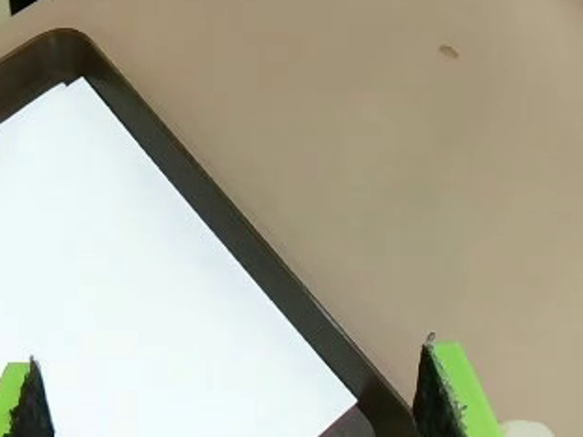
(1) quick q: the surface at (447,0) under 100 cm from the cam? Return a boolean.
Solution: true
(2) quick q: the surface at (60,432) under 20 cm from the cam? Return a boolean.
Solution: false
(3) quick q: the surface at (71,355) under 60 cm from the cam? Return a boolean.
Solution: true
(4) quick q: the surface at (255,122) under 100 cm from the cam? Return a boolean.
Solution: true
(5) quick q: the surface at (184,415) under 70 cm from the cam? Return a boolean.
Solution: true
